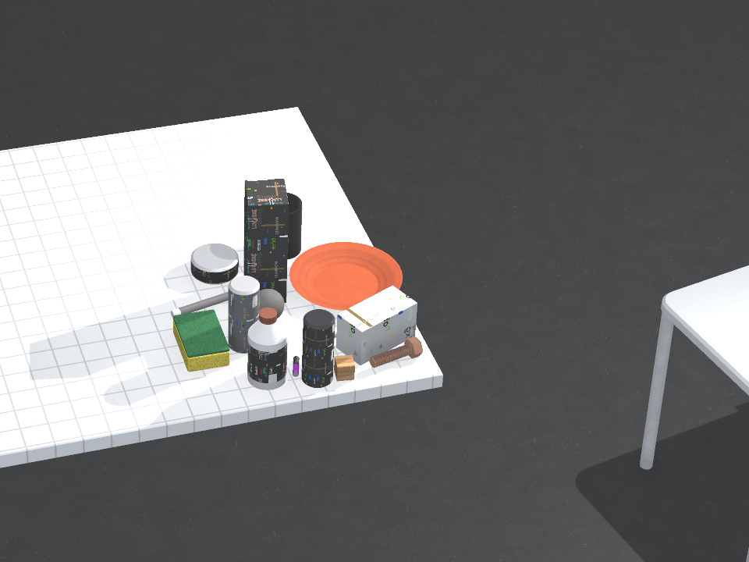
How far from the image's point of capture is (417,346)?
13.228ft

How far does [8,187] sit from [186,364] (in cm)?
62.9

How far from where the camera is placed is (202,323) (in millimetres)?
4039

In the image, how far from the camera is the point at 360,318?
13.147 ft

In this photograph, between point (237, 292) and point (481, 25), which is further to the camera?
point (481, 25)

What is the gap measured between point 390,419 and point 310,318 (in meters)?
1.406

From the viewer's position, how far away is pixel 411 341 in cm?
403.4

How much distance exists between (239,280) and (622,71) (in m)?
2.722

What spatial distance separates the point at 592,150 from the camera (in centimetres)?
616.9

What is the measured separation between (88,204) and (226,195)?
0.257 metres

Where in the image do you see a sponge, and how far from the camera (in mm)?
(200,340), 4002 mm

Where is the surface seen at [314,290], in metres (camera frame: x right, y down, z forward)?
(-0.106, 0.017, 4.177)

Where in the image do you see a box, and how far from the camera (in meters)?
[266,233], 4.056 meters

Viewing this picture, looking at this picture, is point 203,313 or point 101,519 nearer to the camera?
point 203,313

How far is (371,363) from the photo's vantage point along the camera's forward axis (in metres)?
4.011

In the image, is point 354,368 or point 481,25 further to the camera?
point 481,25

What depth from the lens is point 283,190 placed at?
4.056 m

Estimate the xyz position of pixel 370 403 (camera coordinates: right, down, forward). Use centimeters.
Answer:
(-0.8, 27.6, 532.6)

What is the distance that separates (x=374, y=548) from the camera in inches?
195.08
